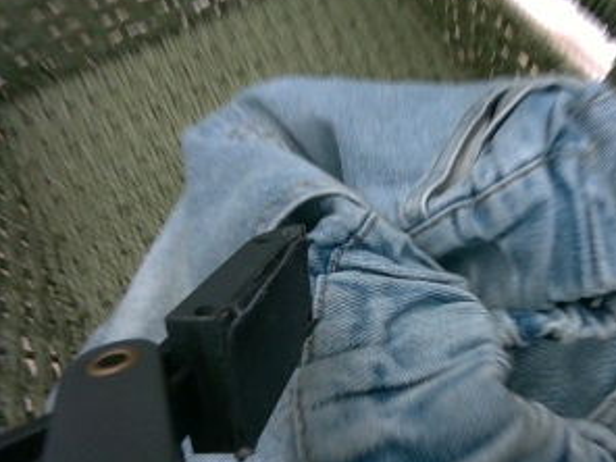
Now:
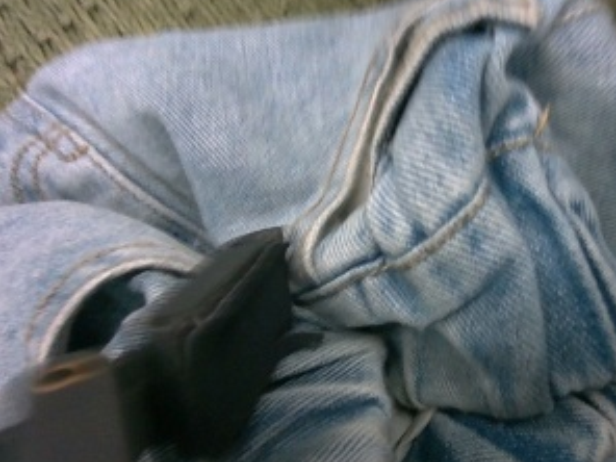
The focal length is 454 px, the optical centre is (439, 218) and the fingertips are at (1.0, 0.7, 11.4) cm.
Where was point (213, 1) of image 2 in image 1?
[341, 68]
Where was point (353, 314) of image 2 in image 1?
[445, 238]
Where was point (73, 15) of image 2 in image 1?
[244, 65]
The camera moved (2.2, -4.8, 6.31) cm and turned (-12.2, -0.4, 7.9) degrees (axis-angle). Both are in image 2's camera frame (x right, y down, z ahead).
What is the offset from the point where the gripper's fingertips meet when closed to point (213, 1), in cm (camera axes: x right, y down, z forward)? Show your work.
Same point in image 1: (341, 68)
Lens distortion: small
Without the rotation = (341, 68) rotated by (12.2, 0.4, -7.9) degrees = (306, -32)
Shift in x = 306 − 213 = 93 px
Pixels from centre = 306 − 439 = -133 px
Depth = (focal length × move right − pixels from centre × move ahead) ÷ shift = (454 × 2.2 − (-133) × 6.31) ÷ 93 = (998.8 − (-839.23)) ÷ 93 = 1838.03 ÷ 93 = 19.8 cm
Right of the camera ≈ -10.0 cm
Down from the camera ≈ -9.6 cm
From the fingertips = (right, down, depth) − fingertips = (-10.0, -9.6, 19.8) − (1.0, 0.7, 11.4) = (-11.0, -10.3, 8.4) cm
Would the fingertips close on that exact spot? no
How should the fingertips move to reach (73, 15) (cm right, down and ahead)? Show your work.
Same point in image 1: (244, 65)
Lens distortion: small
Without the rotation = (244, 65) rotated by (12.2, 0.4, -7.9) degrees = (201, -19)
Shift in x = 201 − 73 = 128 px
Pixels from centre = 201 − 439 = -238 px
Depth = (focal length × move right − pixels from centre × move ahead) ÷ shift = (454 × 2.2 − (-238) × 6.31) ÷ 128 = (998.8 − (-1501.78)) ÷ 128 = 2500.58 ÷ 128 = 19.5 cm
Right of the camera ≈ -15.9 cm
Down from the camera ≈ -8.8 cm
From the fingertips = (right, down, depth) − fingertips = (-15.9, -8.8, 19.5) − (1.0, 0.7, 11.4) = (-16.9, -9.5, 8.1) cm
Would the fingertips close on that exact spot? no
